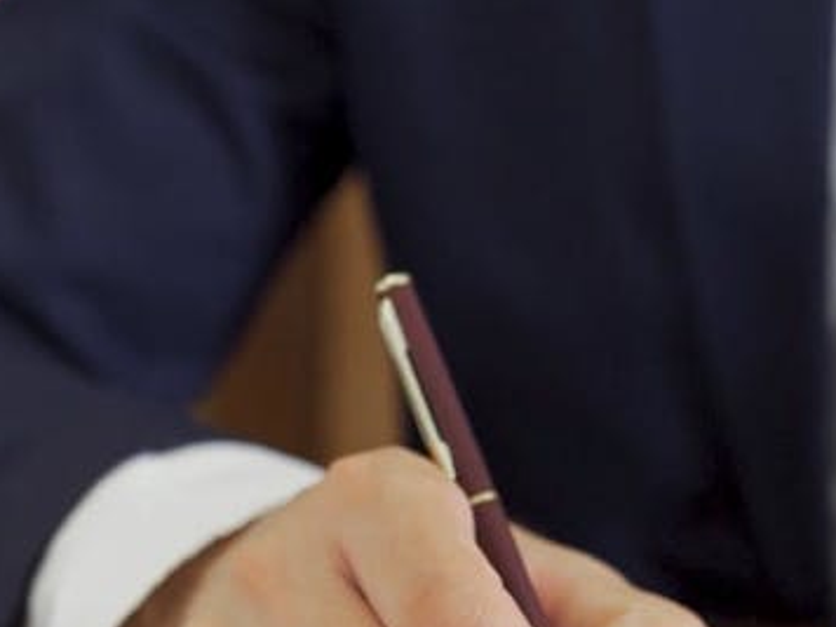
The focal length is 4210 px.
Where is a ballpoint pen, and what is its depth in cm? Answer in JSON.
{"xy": [475, 487], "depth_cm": 77.7}
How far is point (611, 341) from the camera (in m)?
1.104
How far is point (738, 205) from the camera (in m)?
1.053
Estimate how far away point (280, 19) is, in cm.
115.8
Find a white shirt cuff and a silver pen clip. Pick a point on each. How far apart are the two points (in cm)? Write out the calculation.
White shirt cuff: at (135, 555), depth ≈ 88.0 cm
Silver pen clip: at (412, 381), depth ≈ 78.9 cm
Difference in the image plane ≈ 6.3 cm
Depth difference = 88.0 - 78.9 = 9.1 cm
Total distance = sqrt(difference in the image plane^2 + depth difference^2) = sqrt(6.3^2 + 9.1^2) = 11.1 cm
